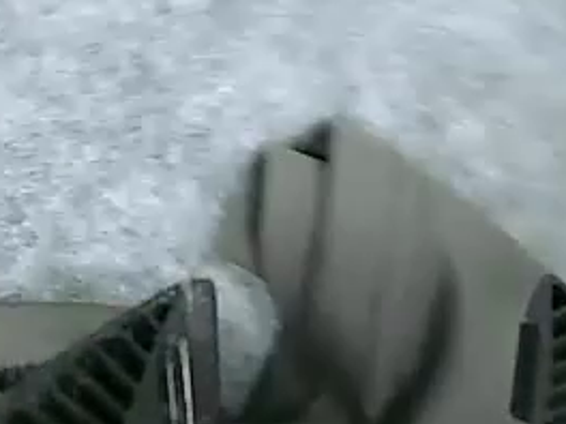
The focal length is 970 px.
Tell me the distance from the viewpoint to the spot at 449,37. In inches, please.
7.5 in

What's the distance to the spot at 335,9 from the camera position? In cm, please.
18.5 cm

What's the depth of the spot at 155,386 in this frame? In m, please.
0.114 m

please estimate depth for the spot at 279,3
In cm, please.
18.2 cm

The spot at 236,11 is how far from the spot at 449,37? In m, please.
0.043 m

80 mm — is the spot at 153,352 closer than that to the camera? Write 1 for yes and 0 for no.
0

